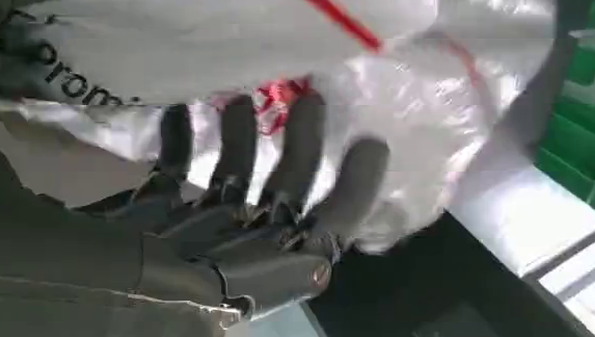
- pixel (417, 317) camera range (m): 0.33
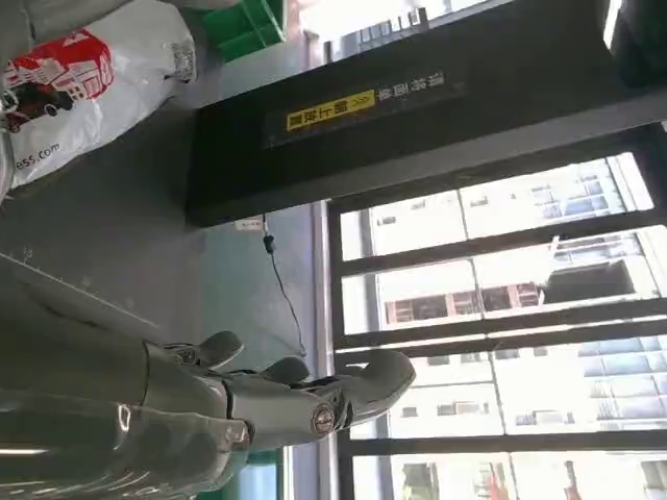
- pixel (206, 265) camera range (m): 0.50
